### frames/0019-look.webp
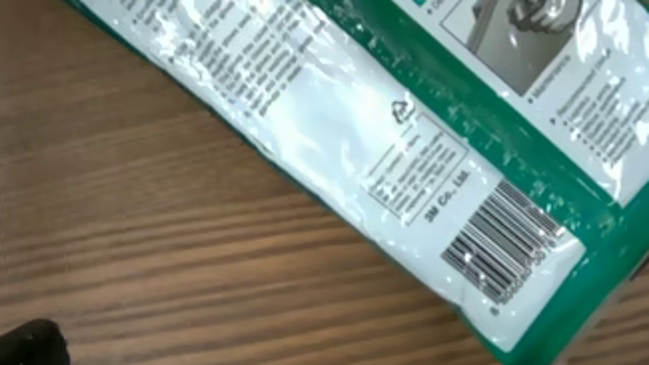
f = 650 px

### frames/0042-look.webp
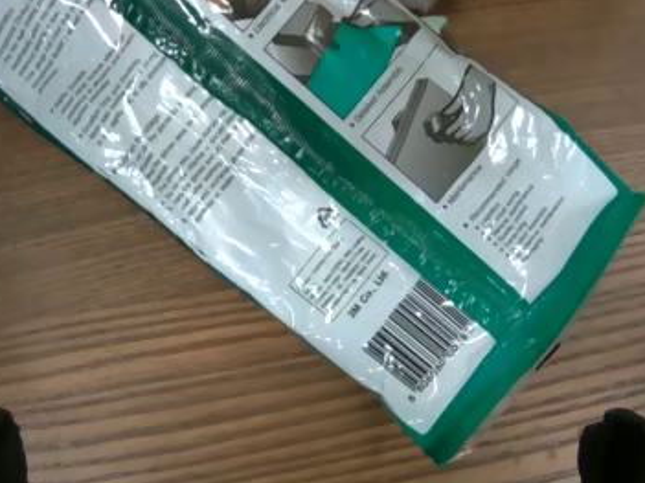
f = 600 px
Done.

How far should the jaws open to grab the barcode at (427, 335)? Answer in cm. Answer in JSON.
{"estimate_cm": 3.4}
